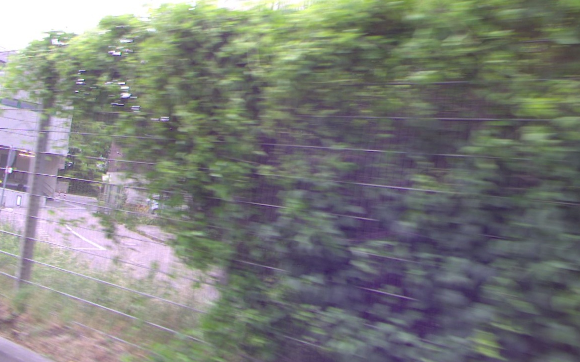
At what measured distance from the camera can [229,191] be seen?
11.2ft

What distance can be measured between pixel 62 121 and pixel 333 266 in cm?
326

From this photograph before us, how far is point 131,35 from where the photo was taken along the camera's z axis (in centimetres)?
392

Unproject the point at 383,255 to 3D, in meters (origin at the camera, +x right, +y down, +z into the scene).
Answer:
(0.55, 0.43, 2.85)

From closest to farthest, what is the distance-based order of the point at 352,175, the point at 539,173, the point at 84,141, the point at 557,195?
the point at 539,173 < the point at 557,195 < the point at 352,175 < the point at 84,141

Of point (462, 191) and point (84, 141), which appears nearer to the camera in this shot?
point (462, 191)

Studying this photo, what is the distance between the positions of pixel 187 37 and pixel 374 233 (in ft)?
6.06

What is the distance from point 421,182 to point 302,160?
0.86 metres

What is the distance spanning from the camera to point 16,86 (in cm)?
519

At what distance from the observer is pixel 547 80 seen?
2.42m

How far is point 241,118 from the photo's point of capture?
10.8 ft

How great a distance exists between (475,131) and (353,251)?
97cm

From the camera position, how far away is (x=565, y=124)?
2197 millimetres

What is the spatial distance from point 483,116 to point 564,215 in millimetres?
676

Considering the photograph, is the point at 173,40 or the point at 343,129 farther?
the point at 173,40

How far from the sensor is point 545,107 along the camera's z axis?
7.05 ft

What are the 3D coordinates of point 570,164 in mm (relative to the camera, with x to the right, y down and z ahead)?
(1329, -78, 2267)

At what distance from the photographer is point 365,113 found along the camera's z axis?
3468mm

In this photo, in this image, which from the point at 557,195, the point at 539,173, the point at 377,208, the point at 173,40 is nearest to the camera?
the point at 539,173

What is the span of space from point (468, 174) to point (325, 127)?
0.95 metres

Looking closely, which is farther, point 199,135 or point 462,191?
point 199,135

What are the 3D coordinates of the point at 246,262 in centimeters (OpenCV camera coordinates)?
(-30, 54, 338)

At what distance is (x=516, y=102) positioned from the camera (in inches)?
99.9
